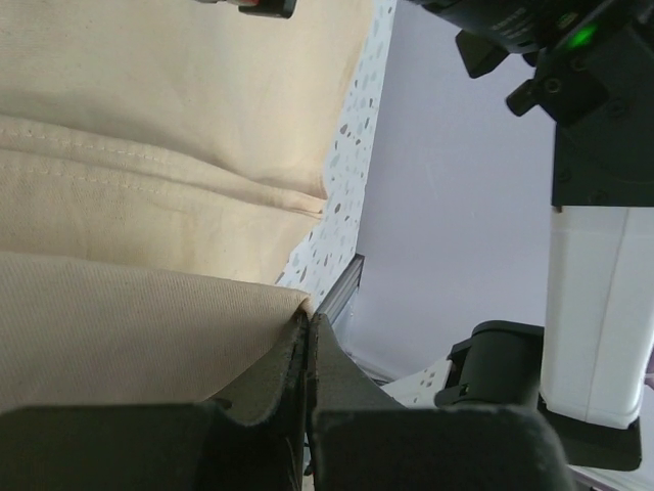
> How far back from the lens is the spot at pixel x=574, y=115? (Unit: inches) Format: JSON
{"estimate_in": 5.5}
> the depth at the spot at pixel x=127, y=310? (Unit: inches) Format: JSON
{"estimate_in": 5.3}
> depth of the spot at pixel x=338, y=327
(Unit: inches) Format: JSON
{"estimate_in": 30.5}
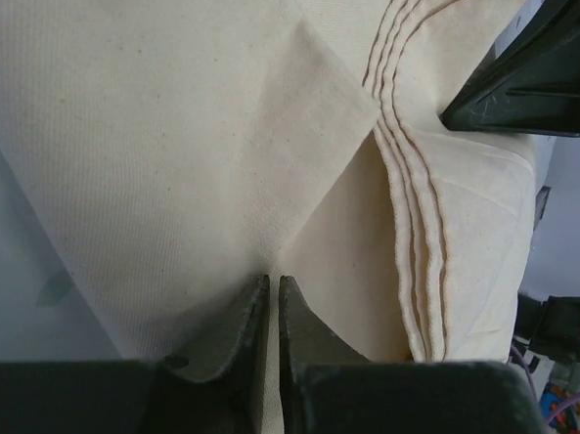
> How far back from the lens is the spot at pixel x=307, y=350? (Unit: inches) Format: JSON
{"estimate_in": 3.1}
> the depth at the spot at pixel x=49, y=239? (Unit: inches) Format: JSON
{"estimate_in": 3.8}
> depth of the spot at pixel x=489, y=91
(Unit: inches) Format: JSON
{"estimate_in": 8.5}
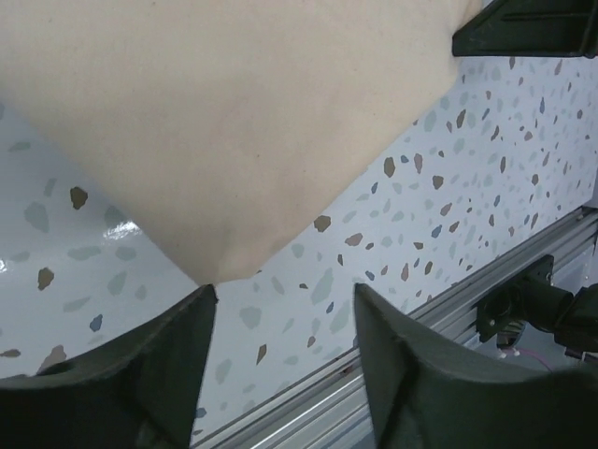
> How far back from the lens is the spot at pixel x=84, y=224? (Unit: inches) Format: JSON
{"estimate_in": 8.1}
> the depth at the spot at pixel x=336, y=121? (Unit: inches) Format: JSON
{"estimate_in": 7.8}
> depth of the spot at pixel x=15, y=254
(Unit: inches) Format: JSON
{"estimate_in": 7.5}
